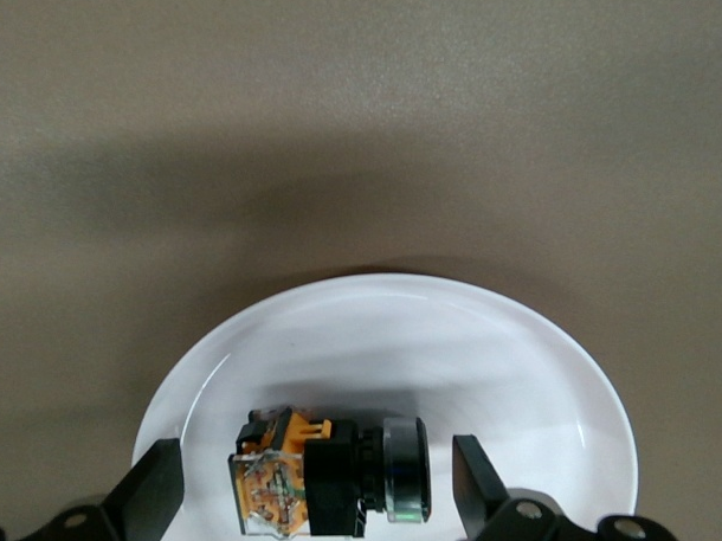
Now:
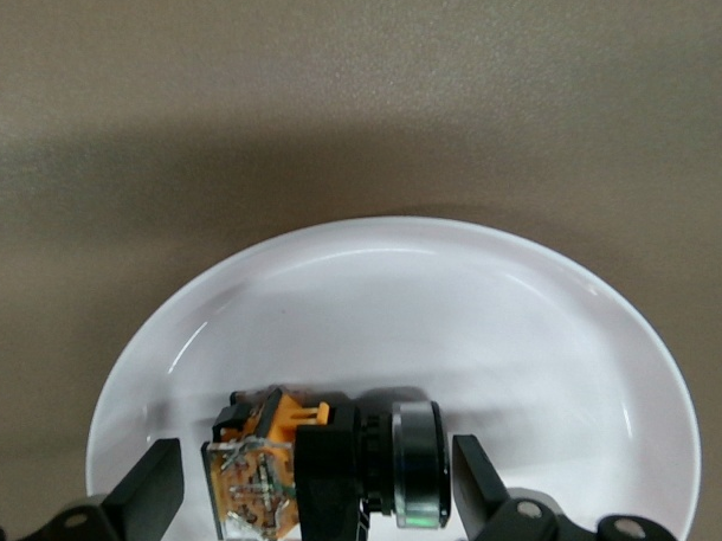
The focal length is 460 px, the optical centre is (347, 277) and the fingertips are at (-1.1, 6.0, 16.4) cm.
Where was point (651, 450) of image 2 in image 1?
[599, 454]
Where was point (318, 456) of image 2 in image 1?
[322, 465]
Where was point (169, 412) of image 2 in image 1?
[200, 428]
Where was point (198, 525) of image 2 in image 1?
[221, 523]
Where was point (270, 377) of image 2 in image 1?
[281, 396]
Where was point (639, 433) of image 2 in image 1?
[589, 441]
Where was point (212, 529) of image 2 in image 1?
[236, 525]
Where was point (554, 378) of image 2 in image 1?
[517, 395]
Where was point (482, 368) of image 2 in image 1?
[457, 387]
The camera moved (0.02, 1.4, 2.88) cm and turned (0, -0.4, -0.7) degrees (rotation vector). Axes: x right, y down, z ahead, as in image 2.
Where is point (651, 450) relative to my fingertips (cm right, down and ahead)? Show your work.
Match in image 1: (599, 454)
Lens distortion: small
Without the rotation = (599, 454) rotated by (0, 0.4, 0.7) degrees = (601, 458)
Disparity in x = 601 - 651 = -50 px
Pixels from centre = 601 - 347 = 254 px
Depth = (focal length * move right - pixels from centre * move ahead) / disparity = (460 * 0.02 - 254 * 2.88) / (-50) = (9.2 - 731.52) / (-50) = -722.32 / (-50) = 14.4 cm
Right of the camera = (x - centre x) * depth / focal length = (651 - 347) * 14.4 / 460 = 9.5 cm
Down from the camera = (y - centre y) * depth / focal length = (450 - 277) * 14.4 / 460 = 5.4 cm
From the fingertips = (right, down, depth) - fingertips = (9.5, 5.4, 14.4) - (-1.1, 6.0, 16.4) = (10.6, -0.6, -2.0) cm
Between the fingers? no
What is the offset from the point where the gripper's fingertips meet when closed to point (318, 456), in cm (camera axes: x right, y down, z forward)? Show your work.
Match in image 1: (322, 465)
Lens distortion: small
Without the rotation = (322, 465) rotated by (0, 0.4, 0.7) degrees = (323, 465)
Disparity in y = 465 - 456 = 9 px, too small to triangulate
Depth: about 12.5 cm
Right of the camera = (x - centre x) * depth / focal length = (318 - 347) * 12.5 / 460 = -0.8 cm
Down from the camera = (y - centre y) * depth / focal length = (456 - 277) * 12.5 / 460 = 4.9 cm
From the fingertips = (right, down, depth) - fingertips = (-0.8, 4.9, 12.5) - (-1.1, 6.0, 16.4) = (0.3, -1.1, -3.9) cm
Between the fingers? maybe
